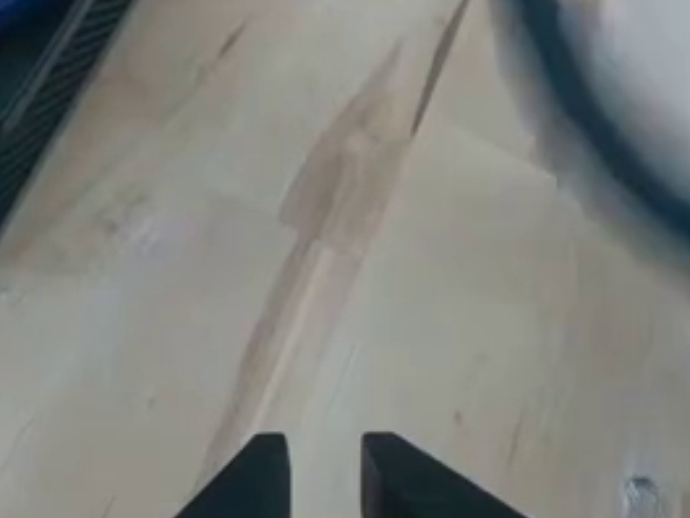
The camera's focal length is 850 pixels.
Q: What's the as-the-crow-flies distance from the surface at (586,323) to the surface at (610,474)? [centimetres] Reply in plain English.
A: The surface at (586,323) and the surface at (610,474) are 4.1 cm apart.
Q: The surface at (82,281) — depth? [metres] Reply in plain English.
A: The surface at (82,281) sits 0.171 m from the camera.
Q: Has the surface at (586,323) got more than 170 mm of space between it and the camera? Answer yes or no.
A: yes
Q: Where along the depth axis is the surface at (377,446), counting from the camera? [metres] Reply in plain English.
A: Relative to the camera, the surface at (377,446) sits at a depth of 0.101 m.
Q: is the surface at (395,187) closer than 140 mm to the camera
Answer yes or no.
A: no
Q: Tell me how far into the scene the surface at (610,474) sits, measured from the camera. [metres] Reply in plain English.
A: The estimated depth of the surface at (610,474) from the camera is 0.193 m.
